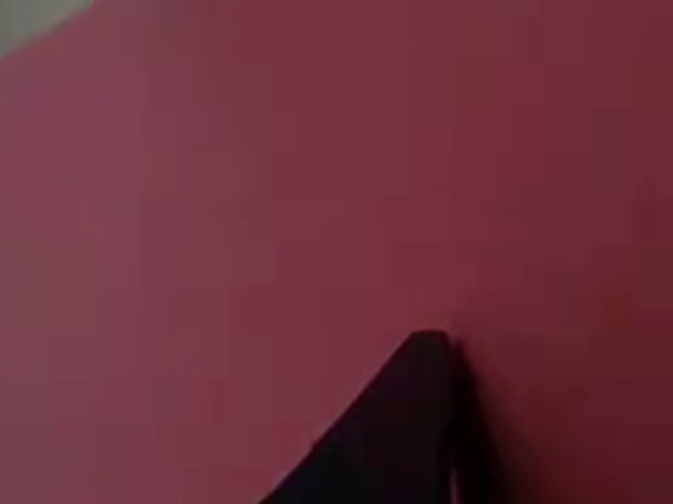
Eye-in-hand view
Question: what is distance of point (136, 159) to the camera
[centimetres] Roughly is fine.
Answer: ~24cm

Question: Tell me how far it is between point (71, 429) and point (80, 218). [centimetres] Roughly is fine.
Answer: ~5cm

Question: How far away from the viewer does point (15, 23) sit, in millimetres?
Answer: ~266mm

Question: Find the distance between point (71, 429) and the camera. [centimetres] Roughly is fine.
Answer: ~22cm

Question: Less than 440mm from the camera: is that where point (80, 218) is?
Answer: yes

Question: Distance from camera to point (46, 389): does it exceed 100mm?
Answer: yes

